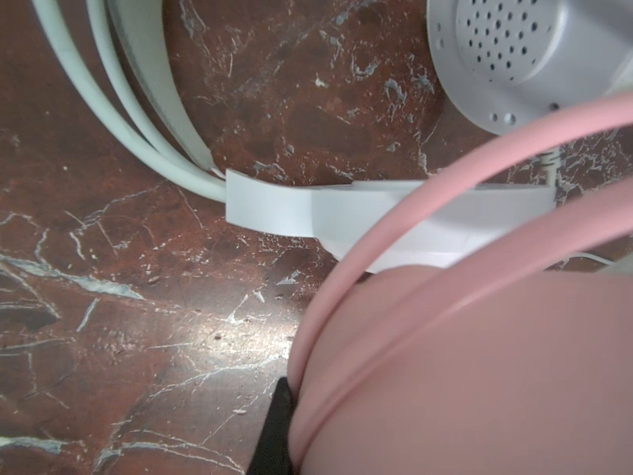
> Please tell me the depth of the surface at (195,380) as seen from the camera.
0.17 metres
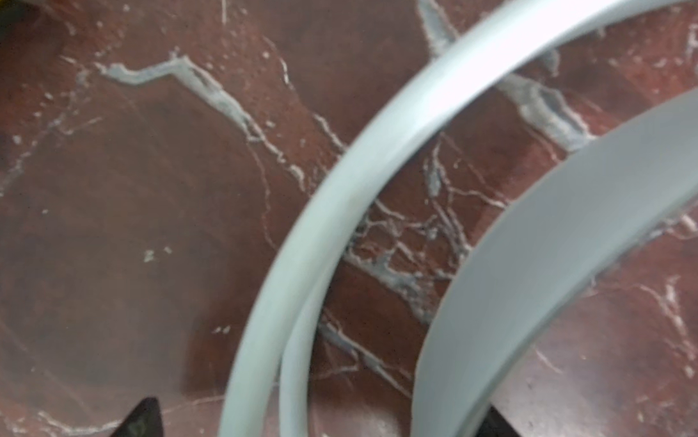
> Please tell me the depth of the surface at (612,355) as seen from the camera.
0.10 metres
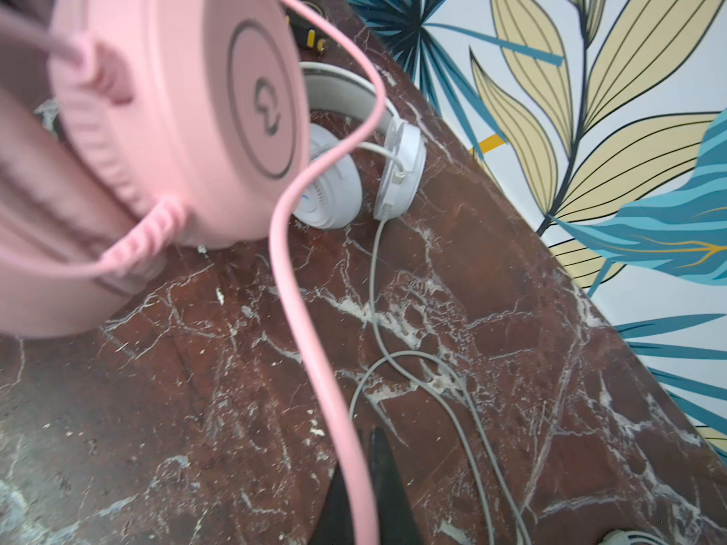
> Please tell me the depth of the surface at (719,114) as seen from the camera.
0.30 metres
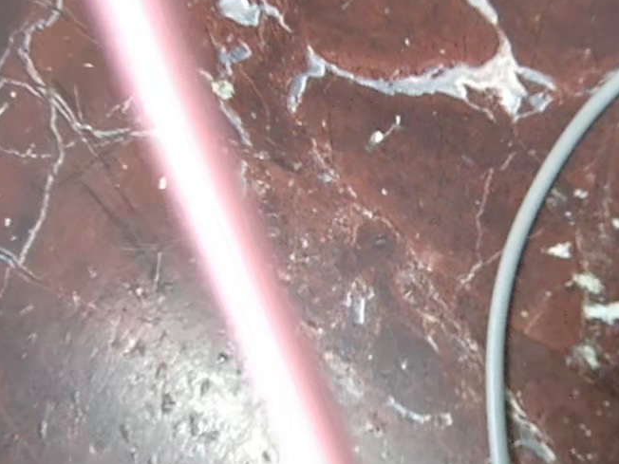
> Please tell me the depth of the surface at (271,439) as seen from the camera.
0.17 metres
